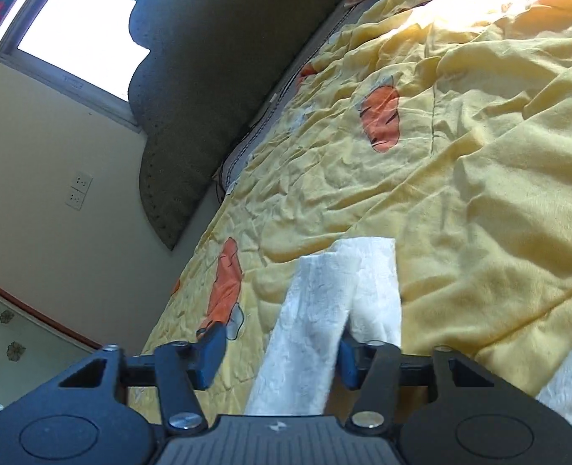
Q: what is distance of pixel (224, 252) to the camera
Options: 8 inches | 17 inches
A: 17 inches
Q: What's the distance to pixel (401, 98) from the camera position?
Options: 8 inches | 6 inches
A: 8 inches
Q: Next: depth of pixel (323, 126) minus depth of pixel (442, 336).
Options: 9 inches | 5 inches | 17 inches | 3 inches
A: 9 inches
